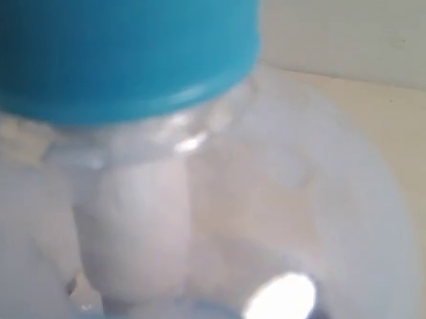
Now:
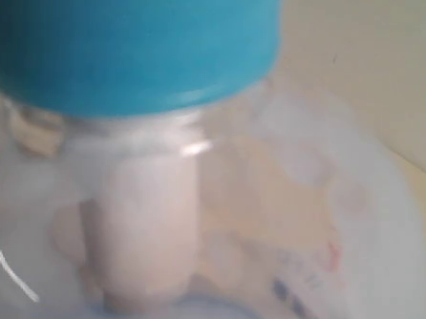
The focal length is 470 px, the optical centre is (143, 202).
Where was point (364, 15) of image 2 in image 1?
out of view
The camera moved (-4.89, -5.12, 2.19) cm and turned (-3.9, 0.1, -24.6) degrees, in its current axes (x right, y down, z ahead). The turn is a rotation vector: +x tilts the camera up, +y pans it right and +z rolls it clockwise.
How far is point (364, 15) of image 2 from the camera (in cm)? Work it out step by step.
Same point in image 1: out of view, so can't triangulate
Depth: about 43.1 cm
